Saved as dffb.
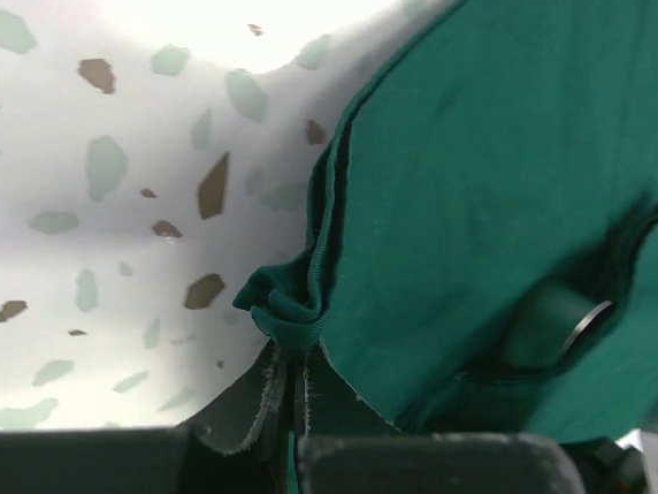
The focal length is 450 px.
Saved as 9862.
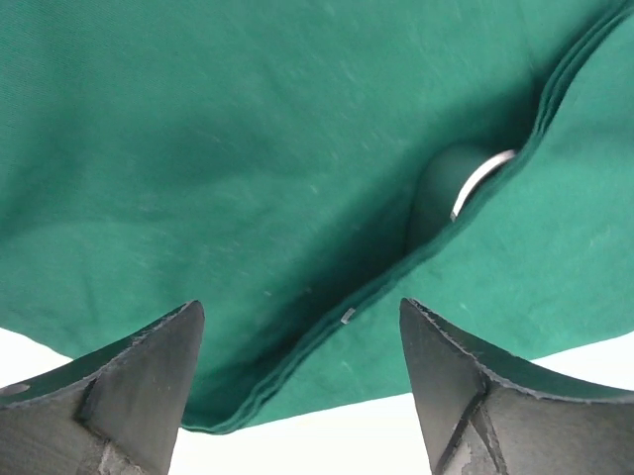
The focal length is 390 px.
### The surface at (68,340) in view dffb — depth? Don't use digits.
sixteen centimetres

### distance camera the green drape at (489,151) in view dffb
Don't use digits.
twenty-three centimetres

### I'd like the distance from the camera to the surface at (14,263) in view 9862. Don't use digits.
seventeen centimetres

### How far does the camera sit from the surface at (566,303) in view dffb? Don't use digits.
twenty-nine centimetres

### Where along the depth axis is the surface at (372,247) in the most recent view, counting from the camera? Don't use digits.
twenty-four centimetres

